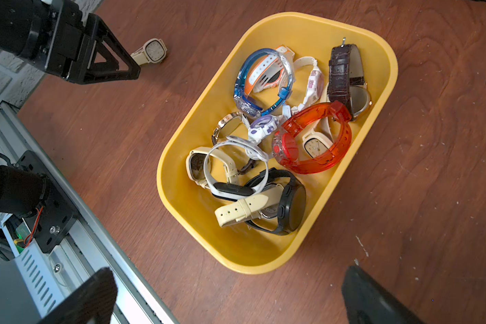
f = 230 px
How far is it, along the gripper's heading, from the fingertips to the beige watch @ (x=150, y=53)? Give it in meters. Tell me briefly.
About 0.354 m, forward only.
From the wrist camera, does the red translucent watch @ (x=283, y=145) show up left or right of the gripper? Tell me briefly.
Right, I think.
What's the sideways correction so the jaws line up with the beige watch @ (x=150, y=53)? Give it in meters. Tell me briefly.
0.141 m to the left, approximately.
How far ahead of the fingertips is the red translucent watch @ (x=283, y=145), measured along the gripper's pointing direction? Give it in meters. Tell me briefly.
The red translucent watch @ (x=283, y=145): 0.153 m.
